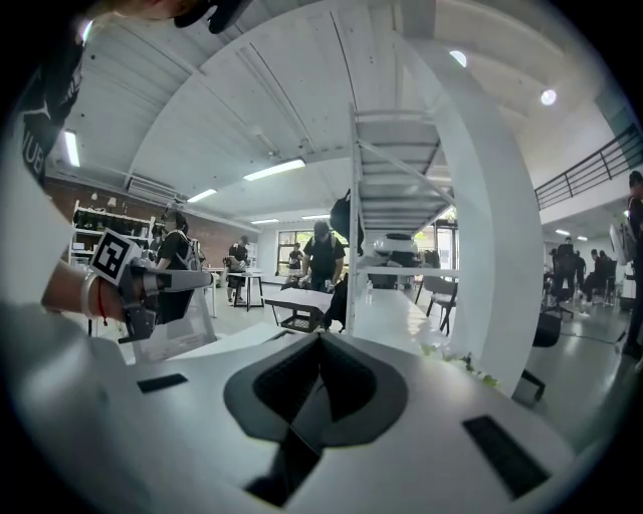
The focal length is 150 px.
From this vantage point, how far off is the surface at 413,331?
=> Approx. 0.84m
Quick one: depth of the surface at 311,170?
=> Approx. 2.85m
What is the true 3D distance from the surface at 448,235 to the surface at 399,217?
=> Approx. 5.13m
Need depth of the surface at 224,234 from the camera.
=> Approx. 5.07m
If I'm looking through this camera, how far away is the surface at 399,217?
=> Approx. 1.15m
